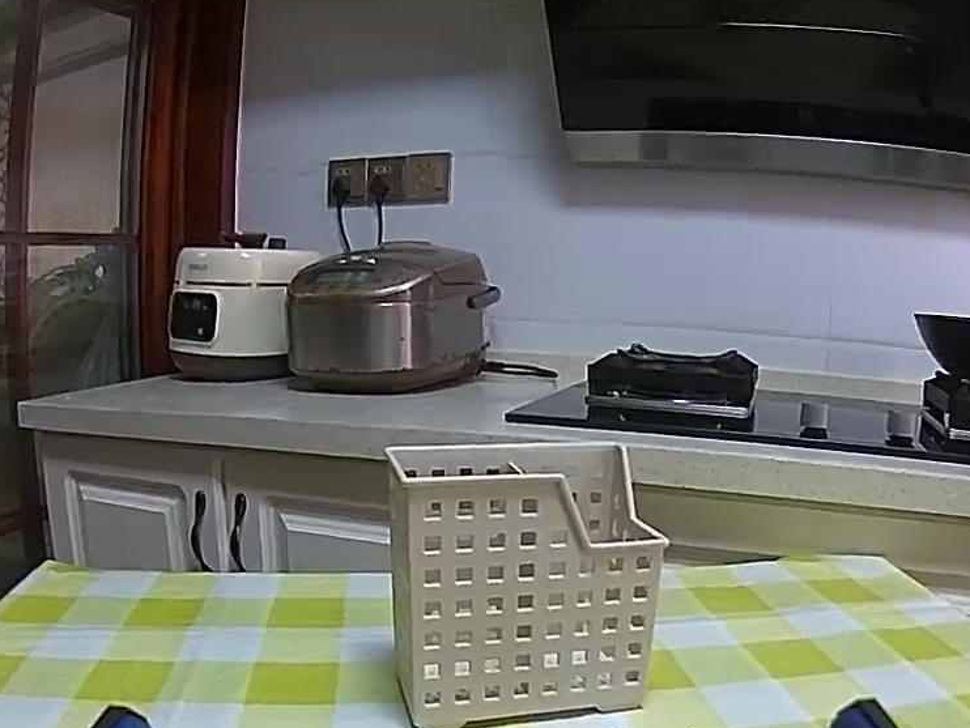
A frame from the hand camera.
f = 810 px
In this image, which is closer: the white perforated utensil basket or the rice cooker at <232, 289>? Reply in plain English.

The white perforated utensil basket is closest.

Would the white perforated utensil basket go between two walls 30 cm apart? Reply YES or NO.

YES

